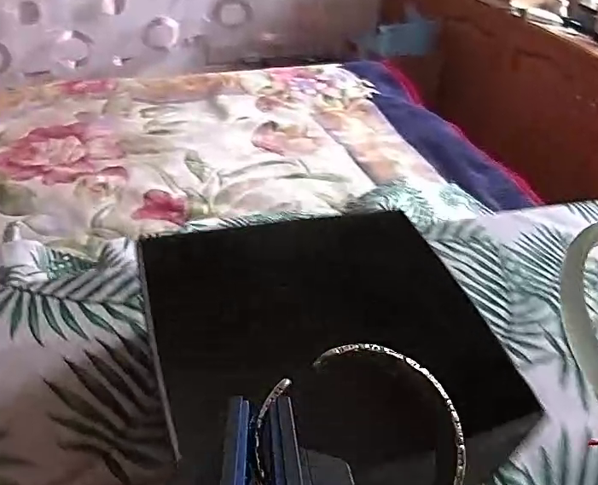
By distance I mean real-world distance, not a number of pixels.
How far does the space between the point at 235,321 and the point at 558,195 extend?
1.515 meters

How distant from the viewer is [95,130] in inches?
40.70

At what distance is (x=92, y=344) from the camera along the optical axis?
236mm

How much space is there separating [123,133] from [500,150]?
1.212m

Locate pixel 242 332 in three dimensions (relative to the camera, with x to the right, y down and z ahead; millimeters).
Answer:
(-21, 34, 193)

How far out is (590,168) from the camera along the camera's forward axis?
4.381ft

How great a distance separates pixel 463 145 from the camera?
112.7cm

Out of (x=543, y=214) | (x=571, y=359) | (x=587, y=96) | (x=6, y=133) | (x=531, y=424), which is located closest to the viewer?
(x=531, y=424)

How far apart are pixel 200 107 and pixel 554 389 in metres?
1.050

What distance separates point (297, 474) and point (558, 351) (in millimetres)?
236

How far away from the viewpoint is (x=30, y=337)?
233 mm

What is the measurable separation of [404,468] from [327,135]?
0.995 metres

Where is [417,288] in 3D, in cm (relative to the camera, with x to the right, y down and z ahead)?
(5.2, 2.0, 22.5)

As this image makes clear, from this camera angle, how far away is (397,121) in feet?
3.936

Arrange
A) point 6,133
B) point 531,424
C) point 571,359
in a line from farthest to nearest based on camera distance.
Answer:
point 6,133, point 571,359, point 531,424

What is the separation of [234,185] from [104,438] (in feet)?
2.362

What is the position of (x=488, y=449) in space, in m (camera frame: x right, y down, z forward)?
(0.064, 0.068, 0.157)

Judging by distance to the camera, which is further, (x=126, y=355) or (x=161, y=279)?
(x=126, y=355)

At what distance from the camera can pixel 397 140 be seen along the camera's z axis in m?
1.118

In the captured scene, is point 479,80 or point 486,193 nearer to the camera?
point 486,193

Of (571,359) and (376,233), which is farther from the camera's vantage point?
(571,359)

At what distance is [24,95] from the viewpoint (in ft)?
3.705

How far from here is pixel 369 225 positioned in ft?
0.801
